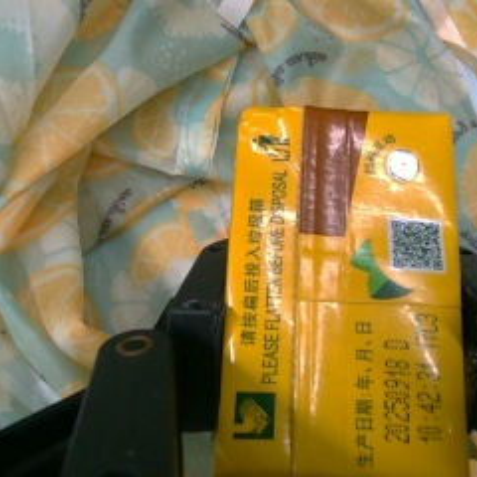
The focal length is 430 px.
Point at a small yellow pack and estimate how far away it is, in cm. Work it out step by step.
Pixel: (342, 400)
Endpoints: (227, 290), (457, 292)
Apparent size = √((457 − 227)² + (292 − 290)²) = 230 px
Actual size ≈ 4.2 cm
Distance from the camera = focal length × actual size ÷ apparent size = 430 × 4.2 ÷ 230 = 7.9 cm
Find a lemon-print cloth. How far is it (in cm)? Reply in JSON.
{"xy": [58, 104], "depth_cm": 13.4}
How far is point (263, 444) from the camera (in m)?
0.071
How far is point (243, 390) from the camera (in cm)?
7.3
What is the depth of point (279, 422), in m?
0.072
